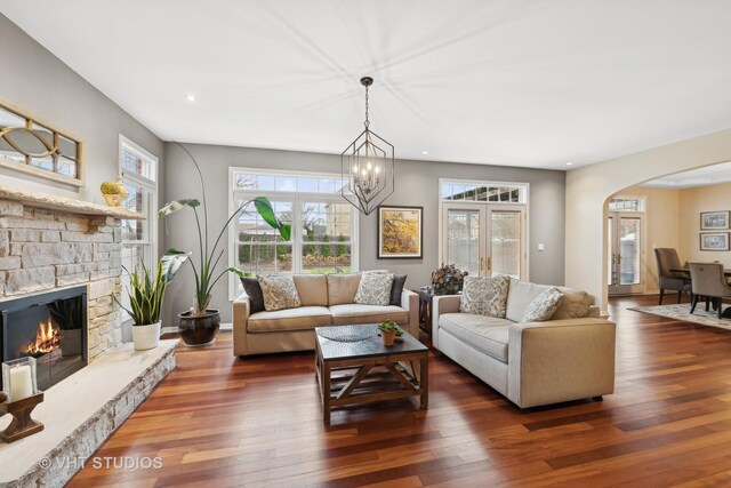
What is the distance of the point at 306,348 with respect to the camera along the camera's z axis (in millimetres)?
3594

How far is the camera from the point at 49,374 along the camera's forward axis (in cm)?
217

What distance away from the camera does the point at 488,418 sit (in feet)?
7.50

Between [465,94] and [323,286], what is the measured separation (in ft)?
9.08

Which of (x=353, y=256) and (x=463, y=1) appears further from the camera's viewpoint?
(x=353, y=256)

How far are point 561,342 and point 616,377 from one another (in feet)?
3.97

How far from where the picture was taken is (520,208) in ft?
19.1

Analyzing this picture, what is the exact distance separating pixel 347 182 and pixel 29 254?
147 inches

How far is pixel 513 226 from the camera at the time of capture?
5.86 meters

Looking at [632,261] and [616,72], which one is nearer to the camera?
[616,72]

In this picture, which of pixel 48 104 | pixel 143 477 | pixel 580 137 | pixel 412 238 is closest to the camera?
pixel 143 477

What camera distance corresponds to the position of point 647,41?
85.9 inches

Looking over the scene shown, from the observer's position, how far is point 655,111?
3.35 m

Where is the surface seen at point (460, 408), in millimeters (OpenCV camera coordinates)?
(725, 1250, 2424)

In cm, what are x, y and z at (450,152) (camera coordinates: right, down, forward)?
(131, -141, 491)

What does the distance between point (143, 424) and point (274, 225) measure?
2.32 meters

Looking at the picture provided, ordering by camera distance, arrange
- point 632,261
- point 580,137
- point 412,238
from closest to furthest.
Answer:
point 580,137 → point 412,238 → point 632,261

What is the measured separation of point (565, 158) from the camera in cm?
518

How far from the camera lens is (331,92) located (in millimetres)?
2938

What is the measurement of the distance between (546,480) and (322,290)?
3.01 meters

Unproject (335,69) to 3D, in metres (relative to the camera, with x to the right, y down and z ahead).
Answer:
(-0.24, -1.39, 2.54)

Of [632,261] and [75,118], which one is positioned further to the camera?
[632,261]

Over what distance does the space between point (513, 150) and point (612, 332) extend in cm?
309
